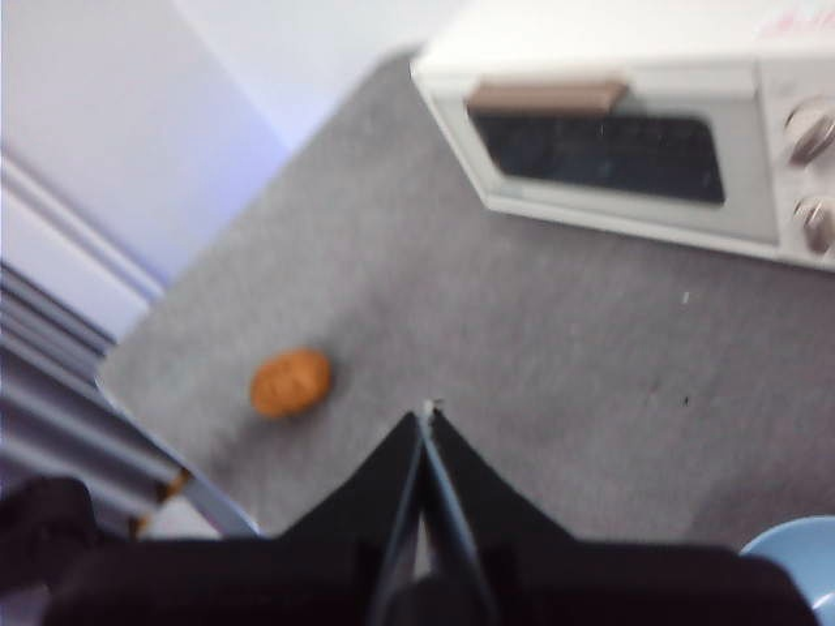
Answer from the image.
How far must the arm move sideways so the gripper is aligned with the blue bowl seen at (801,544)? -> 20.1 cm to the right.
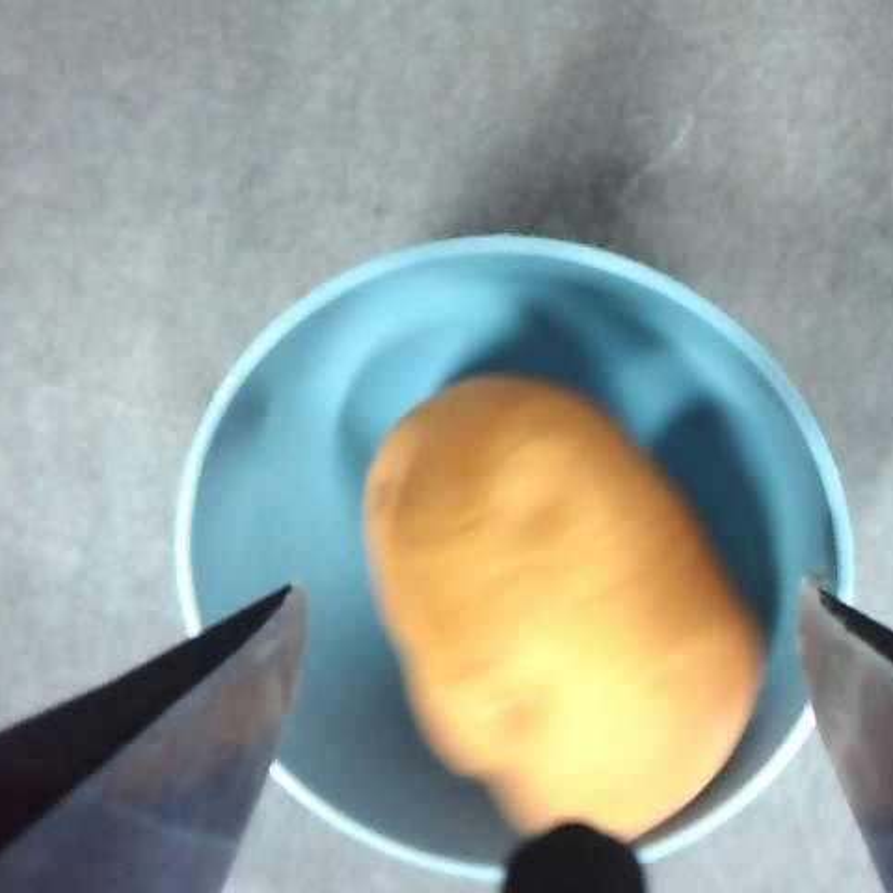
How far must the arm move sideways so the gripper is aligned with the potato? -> 0.3 cm to the right.
